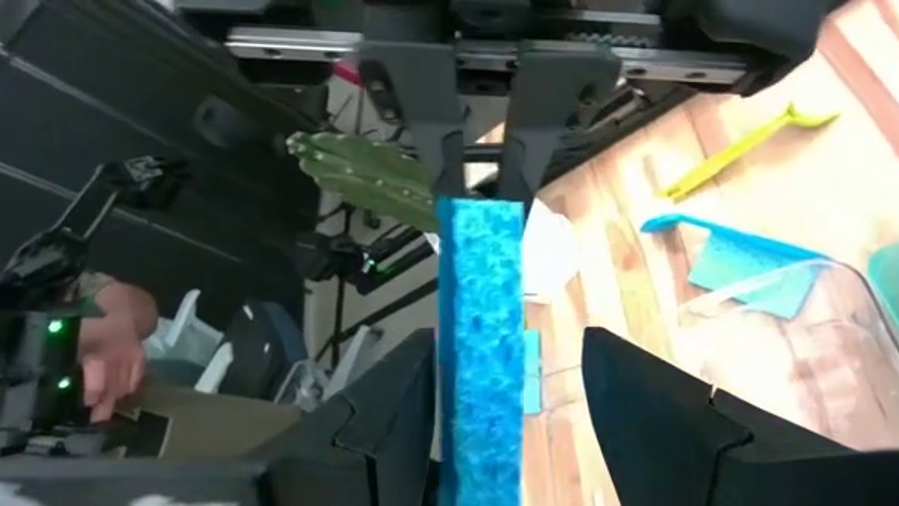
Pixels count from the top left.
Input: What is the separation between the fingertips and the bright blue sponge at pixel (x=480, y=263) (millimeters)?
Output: About 29 millimeters from the bright blue sponge at pixel (x=480, y=263).
